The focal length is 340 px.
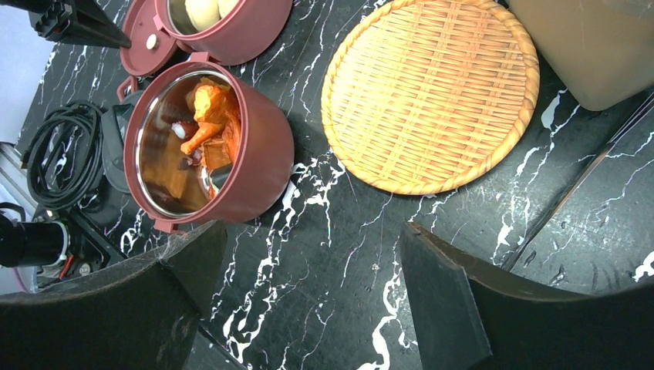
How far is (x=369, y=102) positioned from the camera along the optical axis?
31.0 centimetres

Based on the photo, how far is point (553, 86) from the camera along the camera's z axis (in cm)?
25.9

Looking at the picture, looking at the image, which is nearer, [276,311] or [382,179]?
[382,179]

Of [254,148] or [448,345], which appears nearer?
[448,345]

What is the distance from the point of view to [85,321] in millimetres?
62

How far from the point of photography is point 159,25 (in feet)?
1.484

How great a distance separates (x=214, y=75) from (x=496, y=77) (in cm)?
23.8

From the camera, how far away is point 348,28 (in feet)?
1.123

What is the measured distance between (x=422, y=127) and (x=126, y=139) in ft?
0.900

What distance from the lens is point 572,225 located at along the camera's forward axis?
9.56 inches

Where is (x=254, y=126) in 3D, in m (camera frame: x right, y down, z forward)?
(-0.059, -0.050, 0.270)

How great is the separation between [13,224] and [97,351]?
0.510 meters

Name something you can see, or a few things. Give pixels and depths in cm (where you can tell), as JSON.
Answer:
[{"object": "chunk bowl", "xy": [262, 154], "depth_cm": 28.2}, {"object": "plate", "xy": [432, 92], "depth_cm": 29.0}, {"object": "coiled cable", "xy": [58, 150]}]

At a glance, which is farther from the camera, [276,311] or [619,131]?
[276,311]

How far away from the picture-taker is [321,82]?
349 mm

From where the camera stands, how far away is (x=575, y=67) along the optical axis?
0.217 metres

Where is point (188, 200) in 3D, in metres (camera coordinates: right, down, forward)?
(-0.146, 0.013, 0.351)

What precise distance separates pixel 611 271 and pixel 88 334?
0.297 m
